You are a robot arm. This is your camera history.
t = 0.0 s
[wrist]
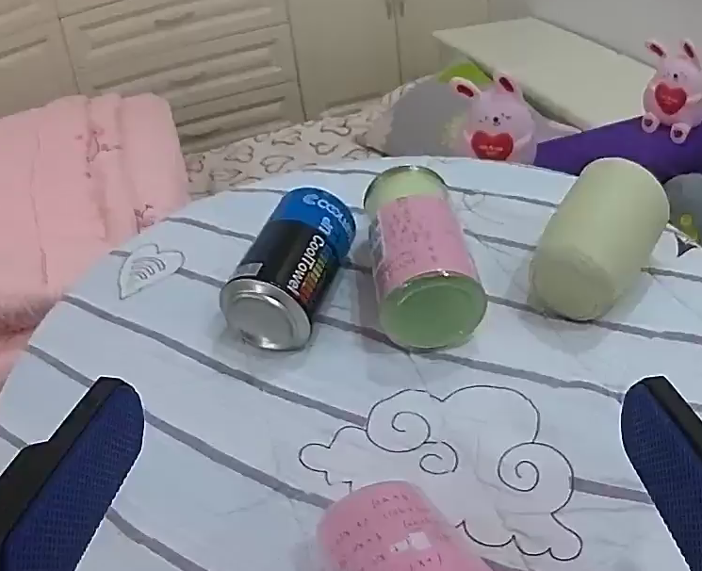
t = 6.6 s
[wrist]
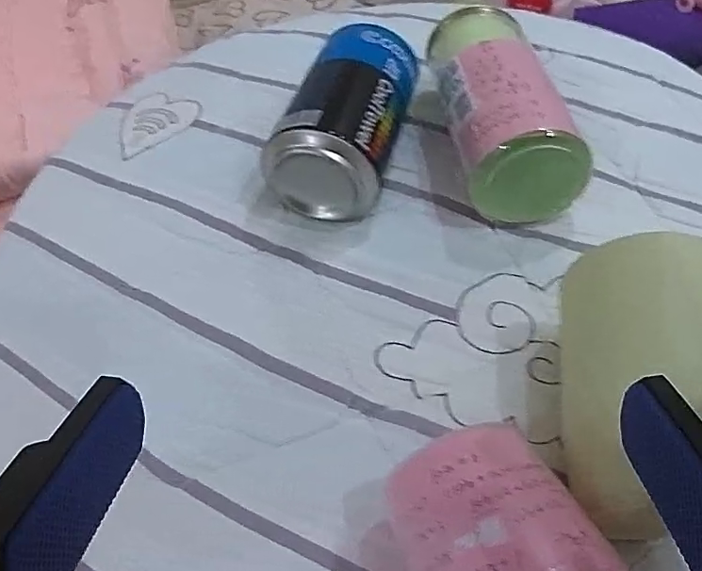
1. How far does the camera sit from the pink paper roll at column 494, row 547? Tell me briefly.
Estimated at 15.3 cm.
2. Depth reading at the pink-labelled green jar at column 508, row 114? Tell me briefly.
Its depth is about 26.3 cm.
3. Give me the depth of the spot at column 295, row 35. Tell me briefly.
The depth is 42.9 cm.
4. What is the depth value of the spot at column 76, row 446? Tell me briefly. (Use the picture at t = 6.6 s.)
Approximately 8.8 cm.
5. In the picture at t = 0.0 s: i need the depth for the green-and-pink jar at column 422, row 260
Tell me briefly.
I'd estimate 34.1 cm.
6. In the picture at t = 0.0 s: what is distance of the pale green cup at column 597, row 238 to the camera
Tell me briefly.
34.0 cm or so.
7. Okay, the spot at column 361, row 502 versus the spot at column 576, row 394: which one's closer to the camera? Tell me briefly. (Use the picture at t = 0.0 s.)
The spot at column 361, row 502, I think.
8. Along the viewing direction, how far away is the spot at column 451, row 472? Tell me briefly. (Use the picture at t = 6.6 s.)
Its depth is about 17.3 cm.
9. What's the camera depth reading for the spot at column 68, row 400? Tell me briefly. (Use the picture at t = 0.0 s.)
I'd estimate 36.3 cm.
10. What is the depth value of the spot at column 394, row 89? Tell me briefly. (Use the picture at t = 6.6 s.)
It's 30.3 cm away.
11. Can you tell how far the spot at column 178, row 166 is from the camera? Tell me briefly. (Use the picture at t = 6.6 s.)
It's 34.2 cm away.
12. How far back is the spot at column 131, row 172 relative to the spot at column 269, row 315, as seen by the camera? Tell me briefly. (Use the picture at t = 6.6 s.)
Around 6.8 cm, I think.
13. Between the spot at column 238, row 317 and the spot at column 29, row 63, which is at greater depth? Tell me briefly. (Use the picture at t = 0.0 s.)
It would be the spot at column 29, row 63.
